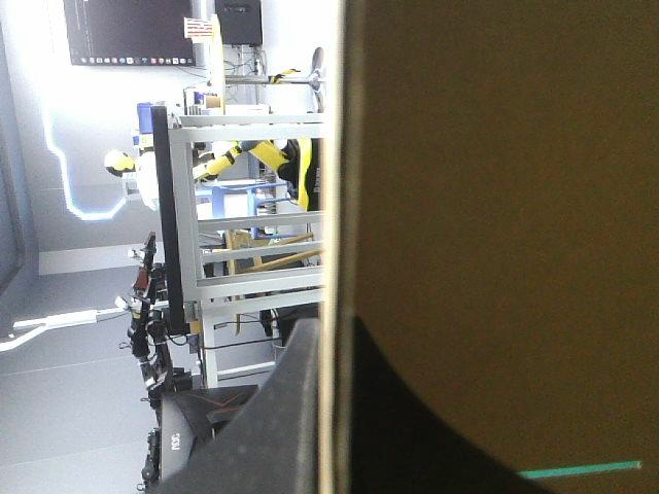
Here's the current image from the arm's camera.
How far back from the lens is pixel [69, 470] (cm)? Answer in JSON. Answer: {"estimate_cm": 283.8}
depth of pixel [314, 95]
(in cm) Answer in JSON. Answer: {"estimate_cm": 380.5}
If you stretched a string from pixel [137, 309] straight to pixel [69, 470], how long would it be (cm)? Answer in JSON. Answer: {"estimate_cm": 148.9}
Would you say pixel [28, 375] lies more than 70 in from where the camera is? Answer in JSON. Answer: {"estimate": true}
